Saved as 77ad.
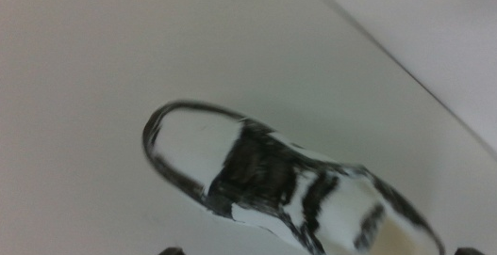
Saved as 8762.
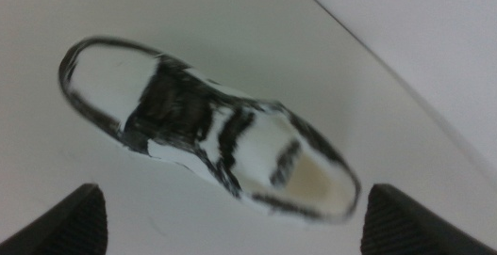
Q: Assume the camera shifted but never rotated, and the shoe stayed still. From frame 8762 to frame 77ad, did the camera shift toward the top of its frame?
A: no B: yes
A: B
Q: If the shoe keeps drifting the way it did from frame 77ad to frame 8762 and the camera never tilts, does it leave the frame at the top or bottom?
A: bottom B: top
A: B
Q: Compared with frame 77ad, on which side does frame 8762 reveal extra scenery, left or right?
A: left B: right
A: B
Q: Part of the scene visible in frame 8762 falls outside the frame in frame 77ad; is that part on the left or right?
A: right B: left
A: A
